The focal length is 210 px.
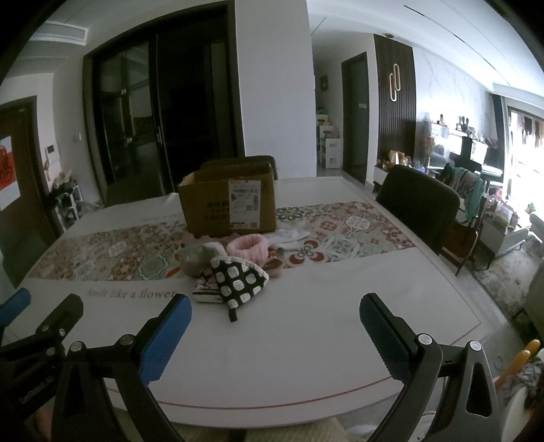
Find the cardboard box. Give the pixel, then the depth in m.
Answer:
[231,207], 0.496 m

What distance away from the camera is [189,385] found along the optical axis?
21.6 cm

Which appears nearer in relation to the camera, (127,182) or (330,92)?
(127,182)

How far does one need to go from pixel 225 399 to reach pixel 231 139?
1.81m

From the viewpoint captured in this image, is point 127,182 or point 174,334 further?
point 127,182

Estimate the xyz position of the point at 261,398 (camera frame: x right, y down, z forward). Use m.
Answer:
(-0.017, 0.209, 0.206)

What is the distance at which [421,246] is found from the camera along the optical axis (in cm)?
44.2

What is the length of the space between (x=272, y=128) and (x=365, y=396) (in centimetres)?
170.2

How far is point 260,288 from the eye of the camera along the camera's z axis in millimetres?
356

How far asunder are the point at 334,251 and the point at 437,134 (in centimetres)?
328.2

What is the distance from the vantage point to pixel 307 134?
1580 millimetres

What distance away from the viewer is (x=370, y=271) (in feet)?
1.28

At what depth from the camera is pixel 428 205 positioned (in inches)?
20.29

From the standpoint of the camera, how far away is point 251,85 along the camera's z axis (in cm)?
131.5

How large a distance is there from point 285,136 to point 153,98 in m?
1.25

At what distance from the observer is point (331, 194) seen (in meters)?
0.74

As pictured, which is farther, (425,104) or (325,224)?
(425,104)

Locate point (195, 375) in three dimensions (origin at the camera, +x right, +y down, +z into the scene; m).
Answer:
(-0.112, 0.200, 0.230)
